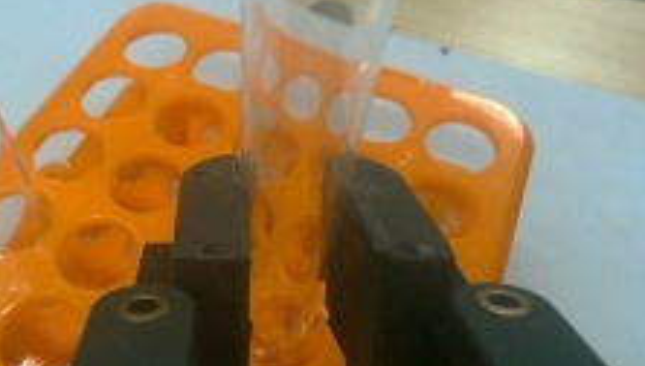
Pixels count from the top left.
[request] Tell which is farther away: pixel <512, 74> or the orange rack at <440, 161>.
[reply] Pixel <512, 74>
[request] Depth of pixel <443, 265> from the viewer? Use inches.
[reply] Approximately 3.1 in
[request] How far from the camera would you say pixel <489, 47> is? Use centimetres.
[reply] Approximately 30.5 cm
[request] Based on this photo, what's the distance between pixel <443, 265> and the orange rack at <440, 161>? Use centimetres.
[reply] Approximately 9.0 cm
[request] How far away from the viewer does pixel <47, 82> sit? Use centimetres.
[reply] Approximately 23.4 cm
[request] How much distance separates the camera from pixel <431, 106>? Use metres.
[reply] Approximately 0.178 m
